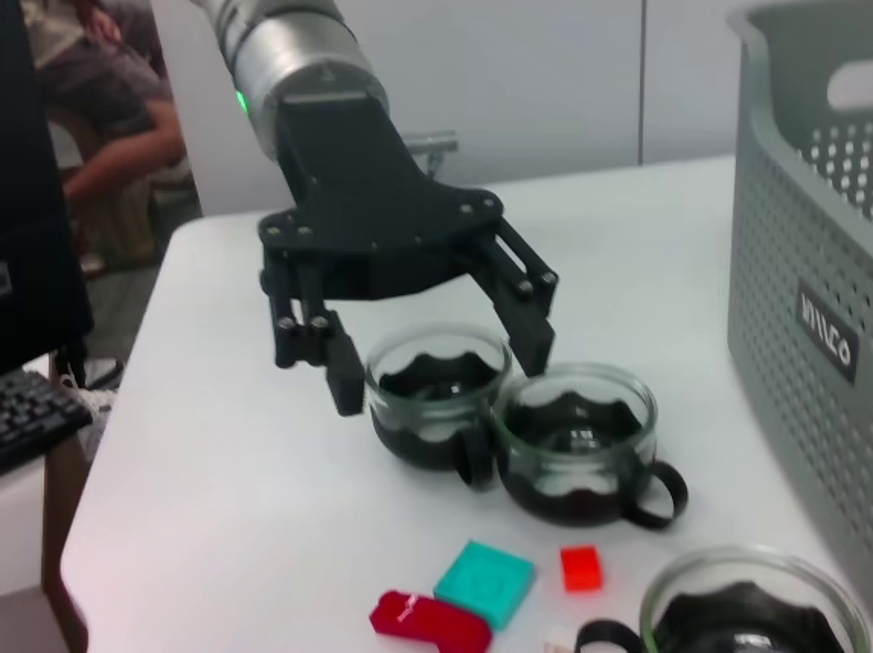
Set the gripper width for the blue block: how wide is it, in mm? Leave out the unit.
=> 33
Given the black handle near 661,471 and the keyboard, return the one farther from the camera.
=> keyboard
